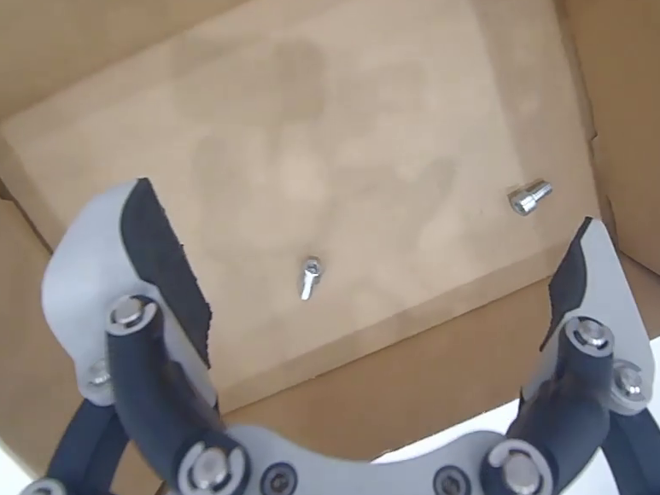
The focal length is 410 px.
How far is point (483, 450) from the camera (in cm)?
6.3
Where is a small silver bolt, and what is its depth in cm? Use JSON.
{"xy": [524, 201], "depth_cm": 21.7}
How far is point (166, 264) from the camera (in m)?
0.102
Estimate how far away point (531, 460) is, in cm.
6.0
